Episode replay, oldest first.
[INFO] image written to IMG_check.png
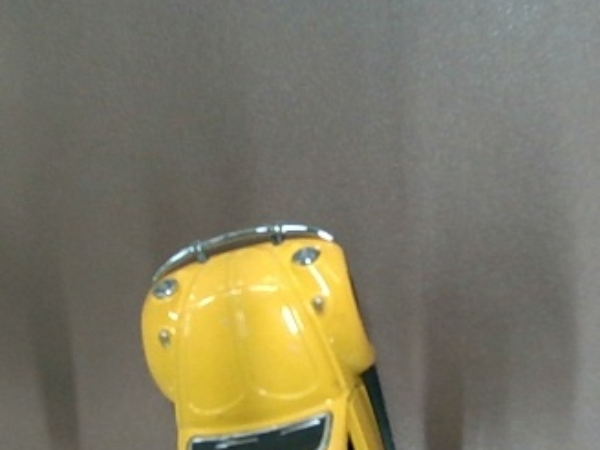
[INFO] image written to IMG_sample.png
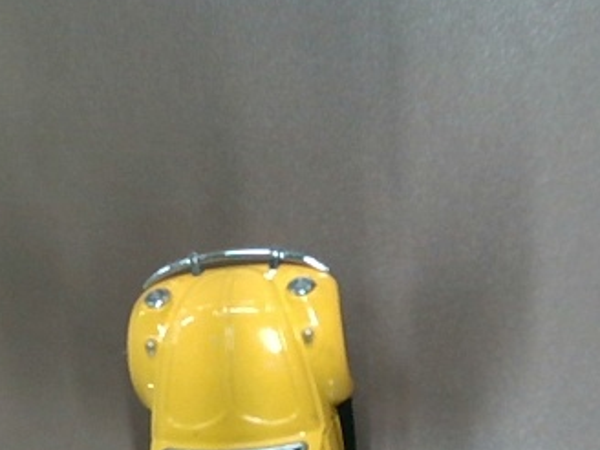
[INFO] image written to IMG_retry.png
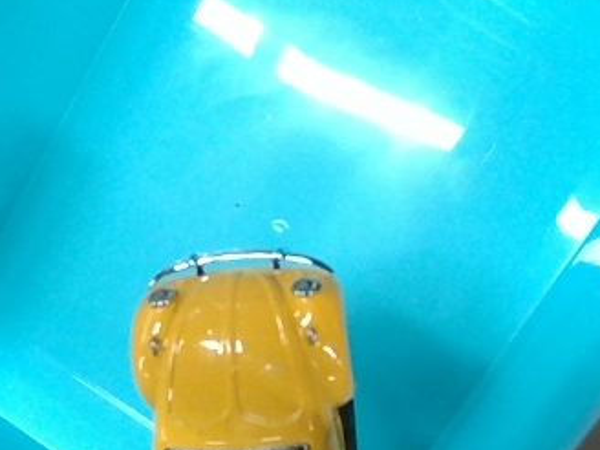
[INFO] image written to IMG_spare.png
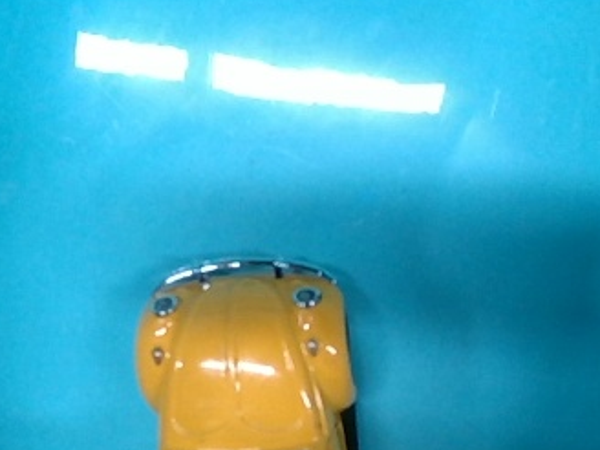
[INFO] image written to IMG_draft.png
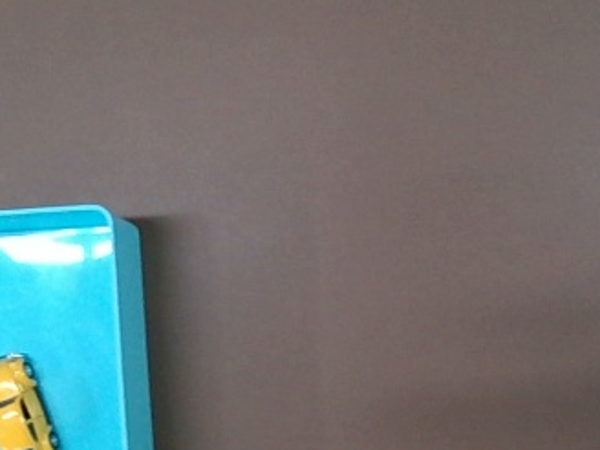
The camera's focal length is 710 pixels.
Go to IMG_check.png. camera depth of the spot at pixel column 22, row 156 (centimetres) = 17
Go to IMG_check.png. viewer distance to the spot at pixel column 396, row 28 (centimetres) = 16
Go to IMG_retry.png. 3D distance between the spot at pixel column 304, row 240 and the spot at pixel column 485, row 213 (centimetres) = 8
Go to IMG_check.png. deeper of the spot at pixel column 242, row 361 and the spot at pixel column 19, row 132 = spot at pixel column 19, row 132
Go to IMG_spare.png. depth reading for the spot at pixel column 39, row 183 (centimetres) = 18
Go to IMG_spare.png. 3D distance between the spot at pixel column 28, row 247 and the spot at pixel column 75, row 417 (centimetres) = 5
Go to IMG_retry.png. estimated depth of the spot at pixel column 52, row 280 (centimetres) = 33
